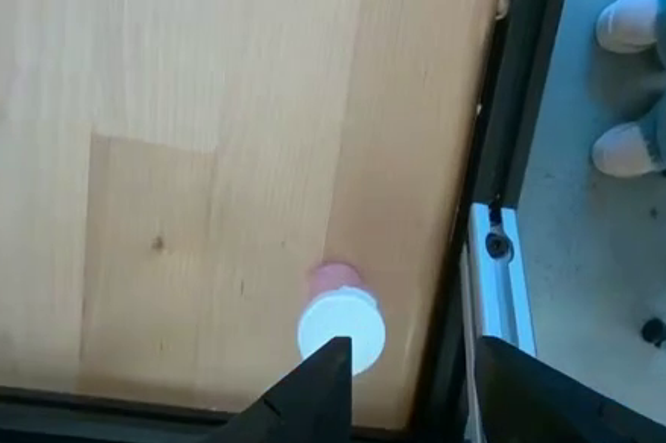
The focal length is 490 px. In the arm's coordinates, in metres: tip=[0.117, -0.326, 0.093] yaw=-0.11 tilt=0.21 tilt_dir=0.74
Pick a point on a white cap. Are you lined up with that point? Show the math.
White cap: pixel (342, 314)
Spot straight below the gripper: (380, 314)
Offset right in the picture ≈ -0.012 m
Offset up in the picture ≈ 0.000 m
Picture right, in the arm's axes = (cos(yaw), sin(yaw)) = (cos(-0.11), sin(-0.11)) = (0.994, -0.110)
Picture up, in the arm's axes = (-sin(yaw), cos(yaw)) = (0.110, 0.994)
Move = offset right × picture right + offset up × picture up = -0.012 × (0.994, -0.110) + 0.000 × (0.110, 0.994) = (-0.012, 0.001) m
Target = tip + move = (0.117, -0.326) + (-0.012, 0.001) = (0.105, -0.325) m
Distance to move = √((-0.012)² + 0.001²) = 0.012 m
Lined up (within 0.02 m)? 0.012 < 0.02, so yes
